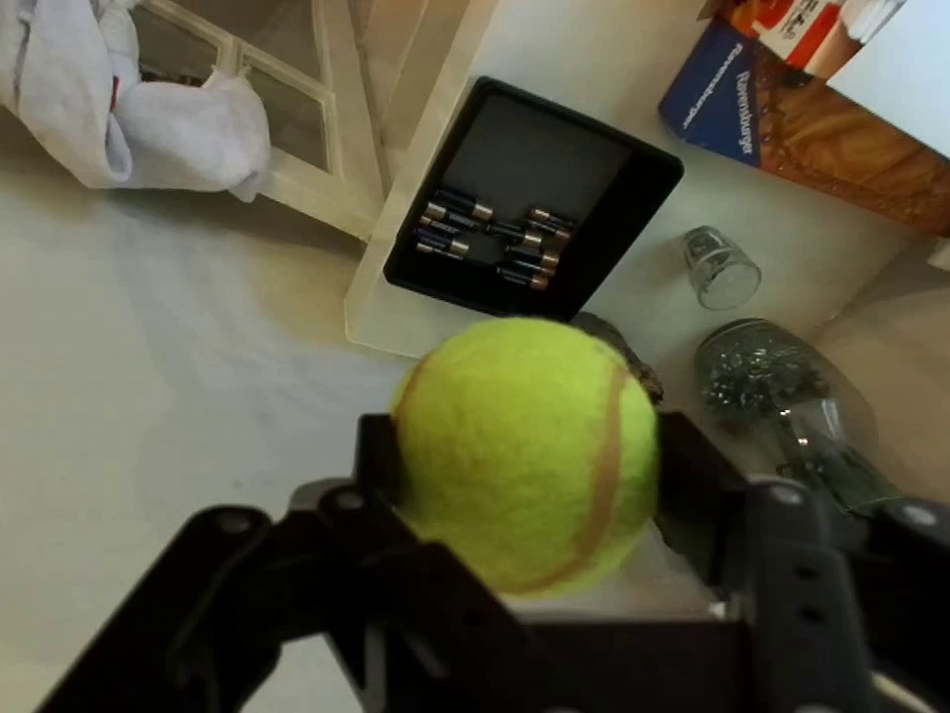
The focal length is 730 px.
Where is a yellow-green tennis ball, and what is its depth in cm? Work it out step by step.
Pixel: (526, 475)
Endpoints: (518, 318), (534, 597)
Span in the image = √((534 − 518)² + (597 − 318)²) = 279 px
Physical span ≈ 5.9 cm
Depth = focal length × physical span / span in the image = 730 × 5.9 / 279 = 15.4 cm
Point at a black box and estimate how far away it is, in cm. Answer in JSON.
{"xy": [546, 149], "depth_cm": 53.6}
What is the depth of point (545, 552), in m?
0.144
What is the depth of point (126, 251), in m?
0.629
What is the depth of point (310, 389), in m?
0.599
